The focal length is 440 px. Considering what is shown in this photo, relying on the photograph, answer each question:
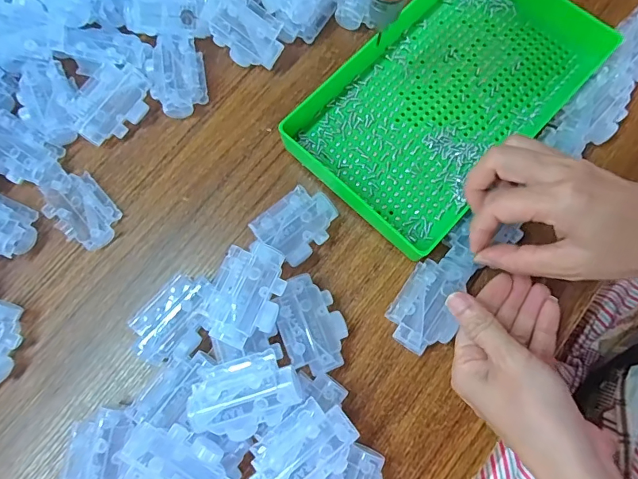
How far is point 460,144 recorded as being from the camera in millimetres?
351

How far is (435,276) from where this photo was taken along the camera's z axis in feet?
1.027

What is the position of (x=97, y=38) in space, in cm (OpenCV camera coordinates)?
(-18.5, -16.9, 36.6)

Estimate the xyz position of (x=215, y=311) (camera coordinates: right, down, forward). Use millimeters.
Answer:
(-68, 48, 287)

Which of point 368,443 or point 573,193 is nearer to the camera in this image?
point 573,193

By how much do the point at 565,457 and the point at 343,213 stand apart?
217 millimetres

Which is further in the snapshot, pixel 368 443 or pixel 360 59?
pixel 360 59

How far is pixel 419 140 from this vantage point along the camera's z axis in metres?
0.353

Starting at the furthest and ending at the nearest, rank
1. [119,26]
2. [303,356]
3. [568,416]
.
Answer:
1. [119,26]
2. [303,356]
3. [568,416]

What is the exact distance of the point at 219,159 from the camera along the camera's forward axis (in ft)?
1.202

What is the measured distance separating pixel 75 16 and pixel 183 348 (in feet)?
0.902

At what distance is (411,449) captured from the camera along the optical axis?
310 mm

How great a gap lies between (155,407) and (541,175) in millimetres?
291

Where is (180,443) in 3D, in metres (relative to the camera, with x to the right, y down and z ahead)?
(-0.085, 0.125, 0.267)

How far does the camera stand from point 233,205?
355 mm

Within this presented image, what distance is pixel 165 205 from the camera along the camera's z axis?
35.7cm

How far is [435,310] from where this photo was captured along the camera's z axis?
31.0cm

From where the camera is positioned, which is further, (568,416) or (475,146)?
(475,146)

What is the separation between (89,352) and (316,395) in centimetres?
17.5

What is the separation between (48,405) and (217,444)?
138 mm

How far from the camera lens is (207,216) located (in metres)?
0.353

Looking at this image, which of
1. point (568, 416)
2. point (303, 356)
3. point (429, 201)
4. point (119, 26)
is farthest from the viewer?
point (119, 26)

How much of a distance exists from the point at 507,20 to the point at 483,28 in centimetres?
2.4
